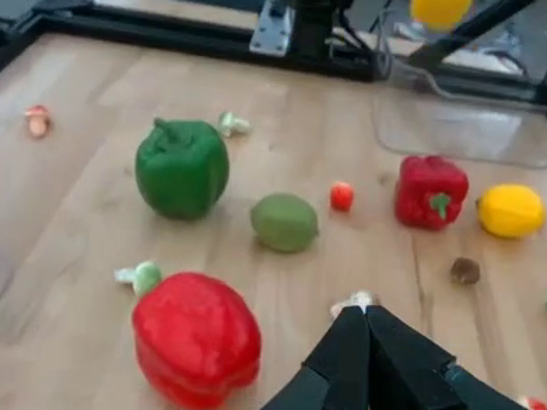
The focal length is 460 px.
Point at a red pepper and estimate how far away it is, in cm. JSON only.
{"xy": [193, 319], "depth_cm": 27.4}
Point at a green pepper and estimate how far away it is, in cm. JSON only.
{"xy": [181, 154], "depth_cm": 37.3}
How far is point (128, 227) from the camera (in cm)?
40.6
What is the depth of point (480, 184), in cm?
53.3
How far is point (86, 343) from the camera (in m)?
0.327
